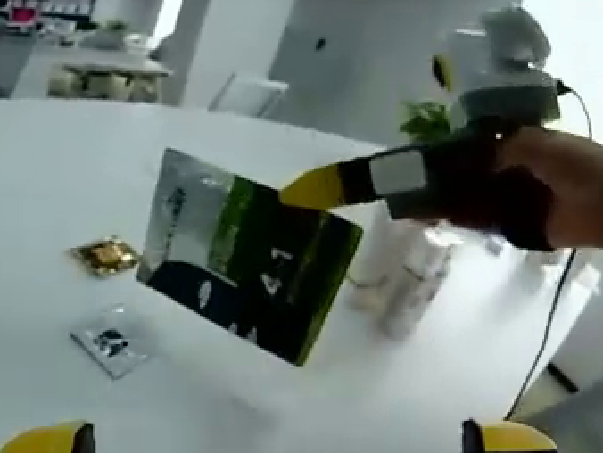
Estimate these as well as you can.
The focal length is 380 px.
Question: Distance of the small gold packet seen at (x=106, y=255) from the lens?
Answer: approximately 35.6 cm

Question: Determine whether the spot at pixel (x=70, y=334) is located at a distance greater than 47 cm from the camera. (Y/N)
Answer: N

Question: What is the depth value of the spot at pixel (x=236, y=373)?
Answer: approximately 28.4 cm

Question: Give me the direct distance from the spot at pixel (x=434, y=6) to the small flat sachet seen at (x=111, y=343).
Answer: approximately 309.9 cm

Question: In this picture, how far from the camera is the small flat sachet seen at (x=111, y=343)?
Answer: approximately 26.2 cm

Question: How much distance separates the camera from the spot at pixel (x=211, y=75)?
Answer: approximately 267.6 cm

